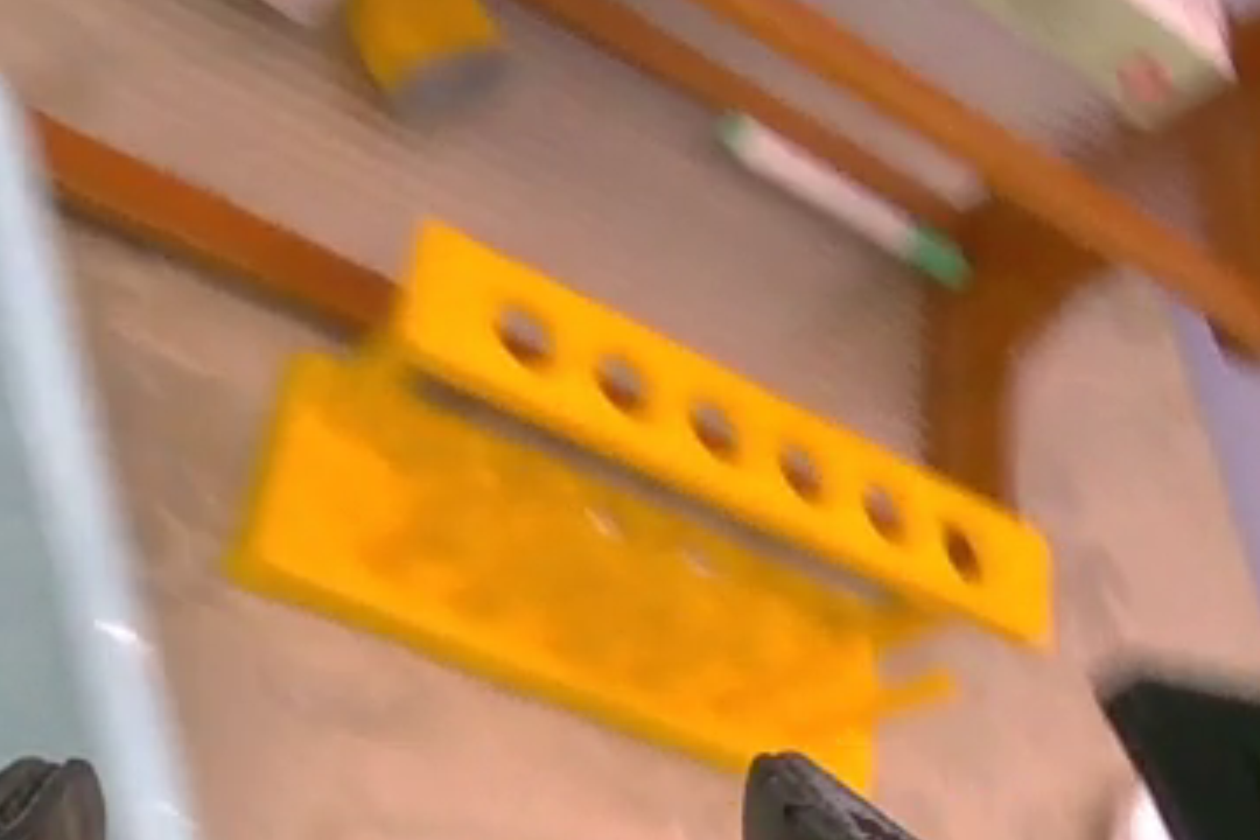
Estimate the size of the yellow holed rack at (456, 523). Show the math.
Actual size ~ 22.7 cm
Opposite edges: (283, 383), (925, 627)
Apparent size = sqrt((925 - 283)**2 + (627 - 383)**2) = 687 px
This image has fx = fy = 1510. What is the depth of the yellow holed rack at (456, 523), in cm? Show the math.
Depth = focal length * actual size / apparent size = 1510 * 22.7 / 687 = 49.9 cm
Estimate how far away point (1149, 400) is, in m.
0.711
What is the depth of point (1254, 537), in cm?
74.8
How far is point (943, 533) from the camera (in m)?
0.458
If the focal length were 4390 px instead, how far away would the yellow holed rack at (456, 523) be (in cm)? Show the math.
Depth = focal length * actual size / apparent size = 4390 * 22.7 / 687 = 145.1 cm
